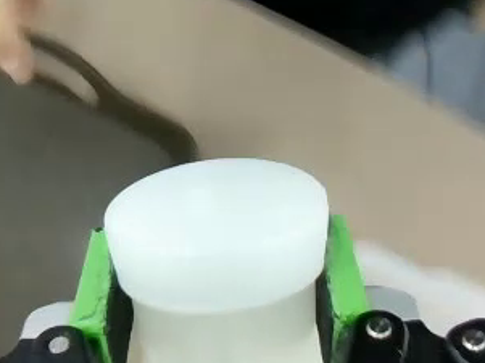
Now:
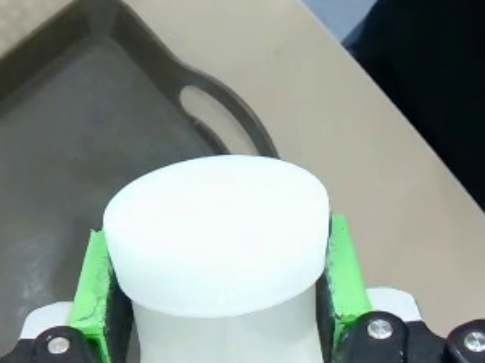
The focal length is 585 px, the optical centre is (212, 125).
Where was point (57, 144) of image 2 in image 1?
out of view
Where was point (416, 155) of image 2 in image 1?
[242, 27]
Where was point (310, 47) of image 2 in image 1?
out of view
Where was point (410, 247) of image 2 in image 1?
[263, 111]
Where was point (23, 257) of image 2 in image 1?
out of view
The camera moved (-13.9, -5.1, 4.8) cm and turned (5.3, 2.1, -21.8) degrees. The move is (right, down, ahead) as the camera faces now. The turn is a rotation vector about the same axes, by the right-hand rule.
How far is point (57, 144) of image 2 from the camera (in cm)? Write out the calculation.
Match in image 1: out of view, so can't triangulate
Depth: about 41.4 cm
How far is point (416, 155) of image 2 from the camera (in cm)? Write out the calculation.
Match in image 1: (242, 27)
Lens distortion: too large to triangulate
Depth: about 45.9 cm
